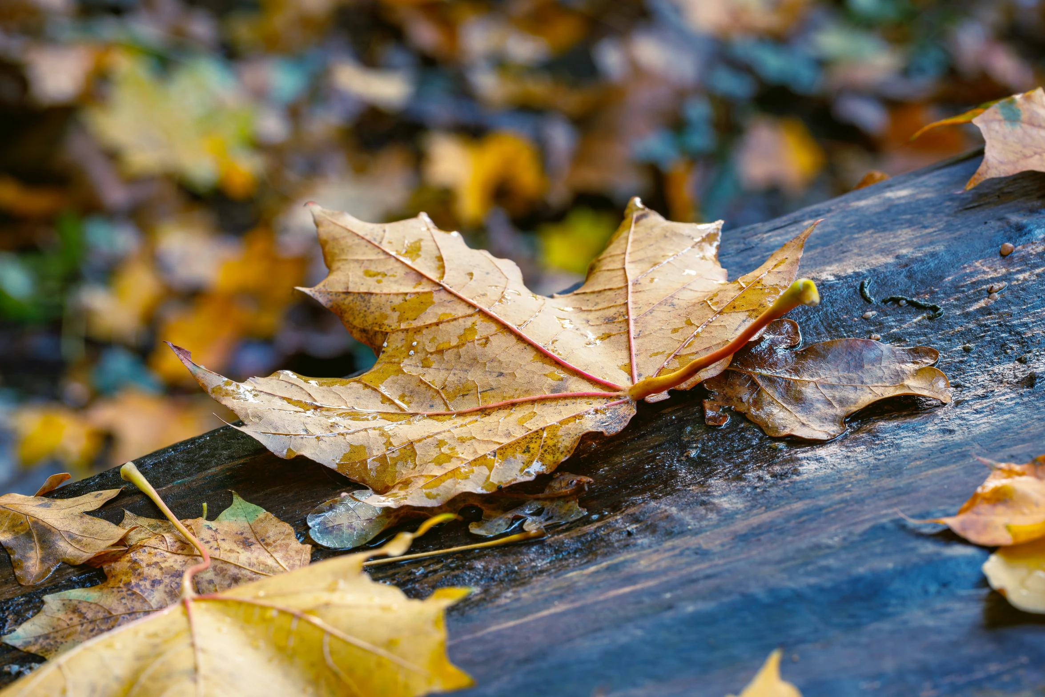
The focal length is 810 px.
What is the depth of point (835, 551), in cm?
17.1
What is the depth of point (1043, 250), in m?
0.23
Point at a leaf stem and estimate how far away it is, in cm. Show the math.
Location: (738, 343)
Edge pixels: (633, 399), (815, 286)
Apparent span = √((815 − 633)² + (399 − 286)²) = 214 px
Real span ≈ 5.0 cm
Distance = focal length × real span / apparent span = 810 × 5.0 / 214 = 18.9 cm
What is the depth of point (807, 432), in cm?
19.6
